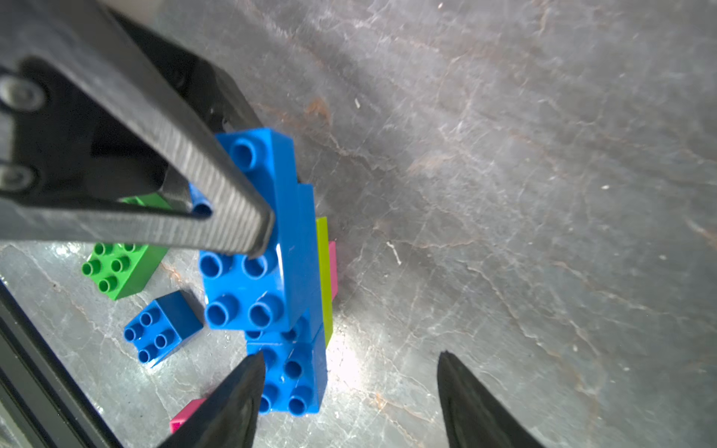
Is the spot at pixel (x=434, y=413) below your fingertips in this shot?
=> Yes.
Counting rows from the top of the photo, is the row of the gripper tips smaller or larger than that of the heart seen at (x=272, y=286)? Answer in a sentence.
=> The row number is larger for the gripper tips.
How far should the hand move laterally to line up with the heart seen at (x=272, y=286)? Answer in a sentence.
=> For the fingers to line up with the heart seen at (x=272, y=286), the hand should shift 28 millimeters to the left.
